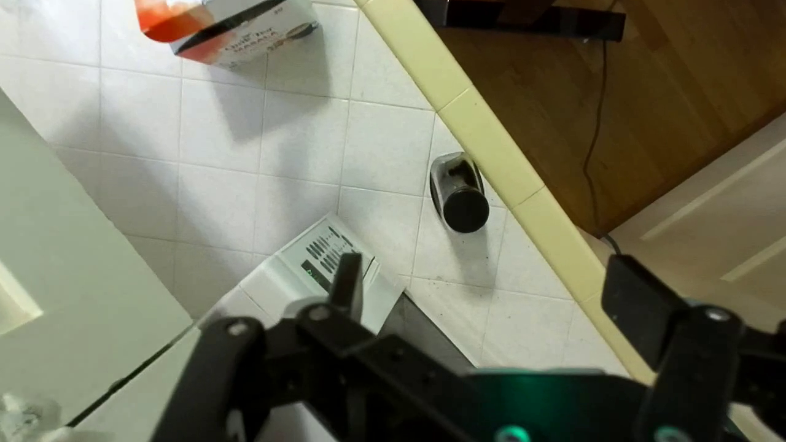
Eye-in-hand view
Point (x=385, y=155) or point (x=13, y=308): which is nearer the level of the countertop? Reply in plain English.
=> It's point (x=385, y=155).
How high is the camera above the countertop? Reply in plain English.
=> It's 573mm up.
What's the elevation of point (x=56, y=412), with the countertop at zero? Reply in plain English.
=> Its height is 434mm.
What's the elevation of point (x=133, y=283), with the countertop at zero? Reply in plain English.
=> Its height is 357mm.
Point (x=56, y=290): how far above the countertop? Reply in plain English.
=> Its height is 396mm.
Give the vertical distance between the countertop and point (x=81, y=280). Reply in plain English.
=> Its height is 382mm.
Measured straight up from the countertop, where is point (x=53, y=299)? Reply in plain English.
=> Its height is 400mm.
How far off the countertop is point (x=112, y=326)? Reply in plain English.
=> Its height is 387mm.
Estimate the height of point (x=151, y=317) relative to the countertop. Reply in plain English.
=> Its height is 363mm.
